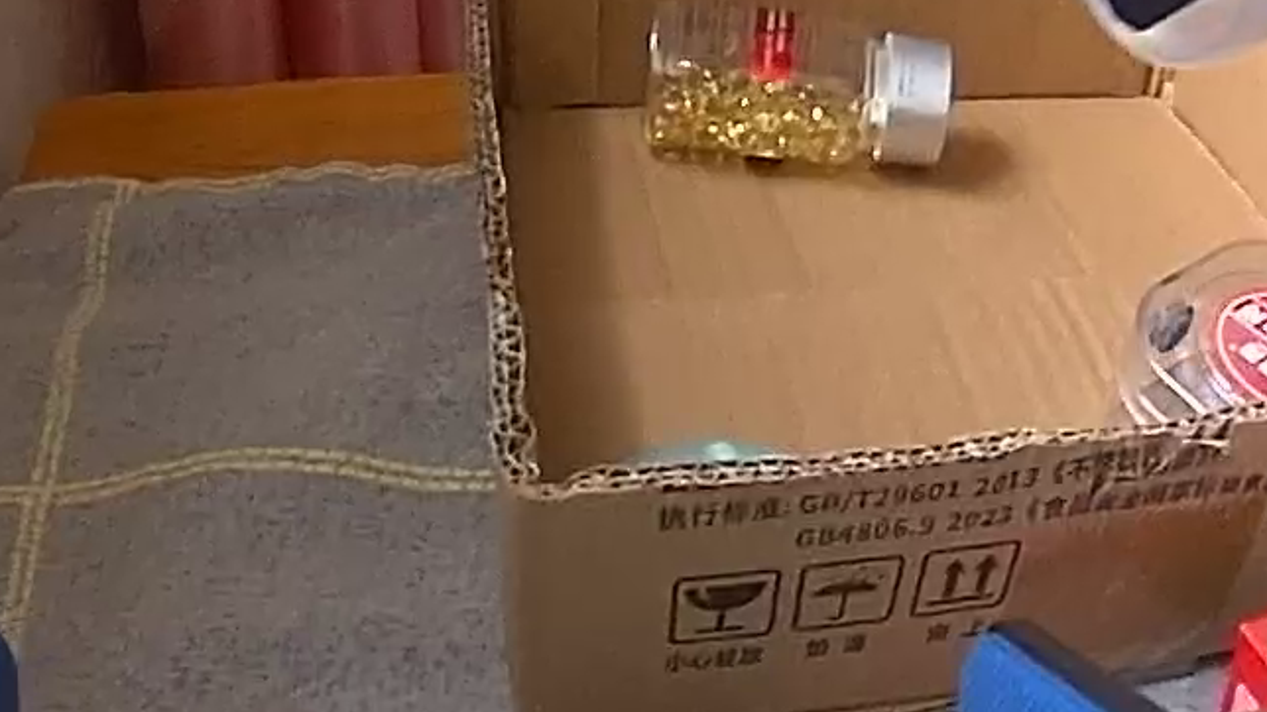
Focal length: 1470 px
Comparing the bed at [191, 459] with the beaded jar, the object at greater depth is the beaded jar.
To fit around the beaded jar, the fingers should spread 0.046 m.
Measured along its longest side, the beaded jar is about 0.090 m.
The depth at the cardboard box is 0.263 m.
